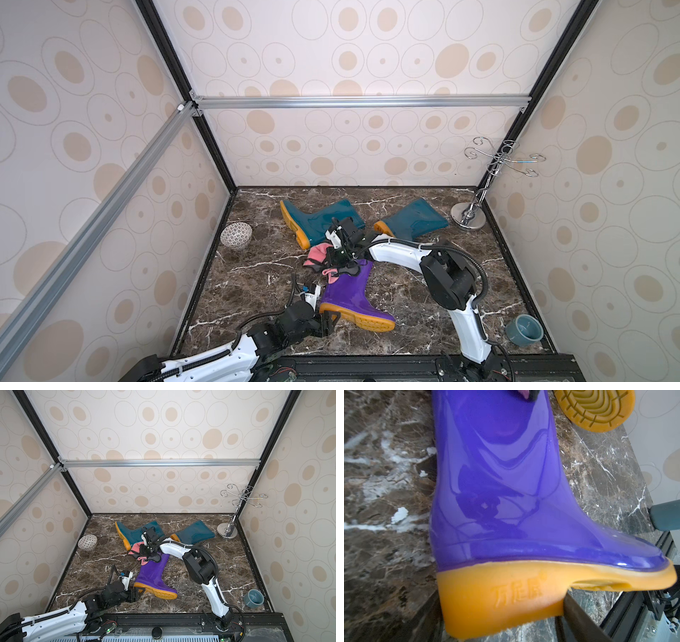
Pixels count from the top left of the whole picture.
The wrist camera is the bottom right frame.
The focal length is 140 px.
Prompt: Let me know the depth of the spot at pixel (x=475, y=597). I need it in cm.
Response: 6.3 centimeters

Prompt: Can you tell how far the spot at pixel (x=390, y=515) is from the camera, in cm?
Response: 9.0 centimeters

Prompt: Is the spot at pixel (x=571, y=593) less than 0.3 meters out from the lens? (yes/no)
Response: Yes

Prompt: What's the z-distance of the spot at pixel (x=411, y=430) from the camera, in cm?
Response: 11.0 centimeters

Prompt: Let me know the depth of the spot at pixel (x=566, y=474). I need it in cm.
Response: 24.1 centimeters

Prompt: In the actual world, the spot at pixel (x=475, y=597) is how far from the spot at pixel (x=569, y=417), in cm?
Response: 33.4 centimeters

